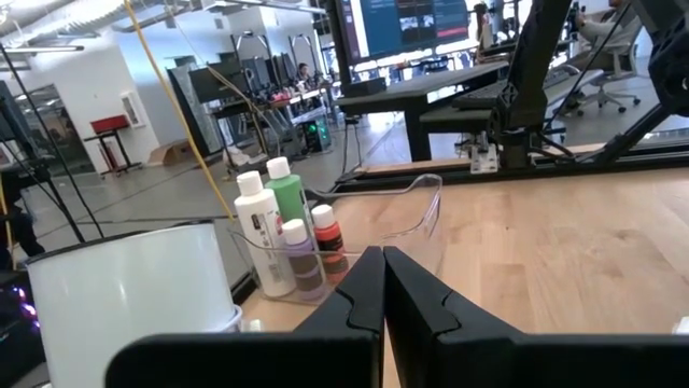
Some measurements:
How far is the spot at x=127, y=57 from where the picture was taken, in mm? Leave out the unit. 5080
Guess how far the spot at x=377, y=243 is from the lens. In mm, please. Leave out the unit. 549
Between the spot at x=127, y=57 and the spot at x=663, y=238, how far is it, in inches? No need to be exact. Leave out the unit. 247
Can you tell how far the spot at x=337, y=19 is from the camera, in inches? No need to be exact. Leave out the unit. 44
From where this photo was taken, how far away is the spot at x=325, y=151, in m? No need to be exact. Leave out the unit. 4.66
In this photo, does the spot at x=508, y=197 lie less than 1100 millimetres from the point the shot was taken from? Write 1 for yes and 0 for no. 1
